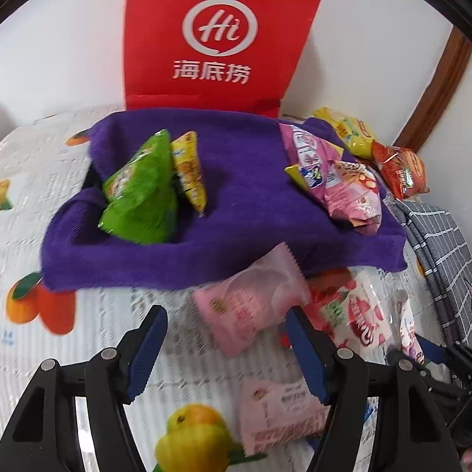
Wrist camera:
> Can u tell how long the pink peach snack packet at pixel (253, 300) is
(in inches) Just the number.
2.9
> The purple terry towel and the pink peach snack packet at pixel (253, 300): which is further from the camera?
purple terry towel
> Please work out how wide the pink peach snack packet at pixel (253, 300) is. (in inches) Just the number.
1.7
